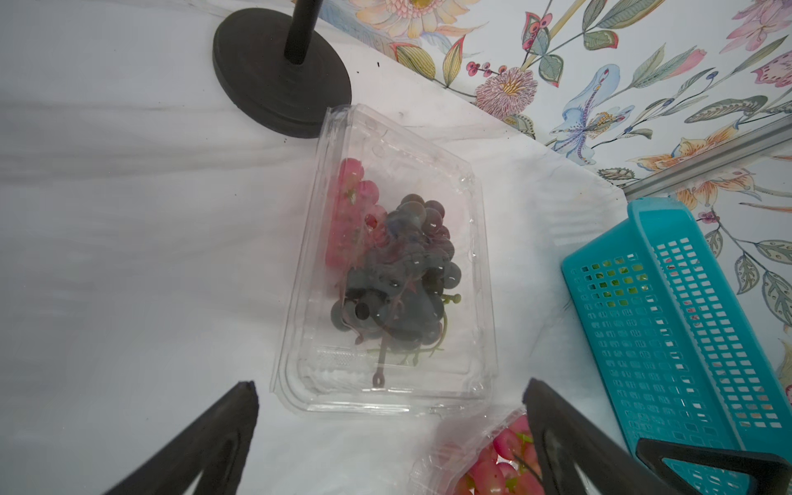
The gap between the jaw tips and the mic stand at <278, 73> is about 22.9cm.
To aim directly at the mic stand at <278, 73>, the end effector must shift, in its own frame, up.
